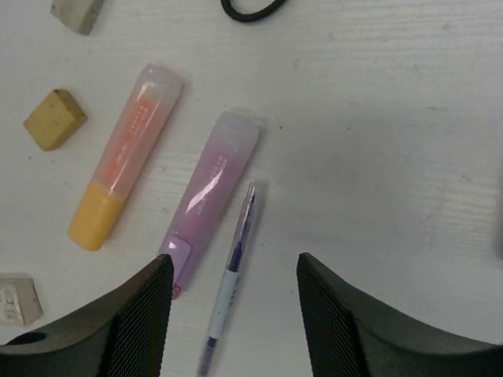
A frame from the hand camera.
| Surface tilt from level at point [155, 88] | 26° |
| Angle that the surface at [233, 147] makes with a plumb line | 72° |
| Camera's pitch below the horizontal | 70° |
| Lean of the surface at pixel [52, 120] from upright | 89° |
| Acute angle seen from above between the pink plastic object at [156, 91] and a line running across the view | 61° |
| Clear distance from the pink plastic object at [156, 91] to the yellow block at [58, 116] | 21 millimetres |
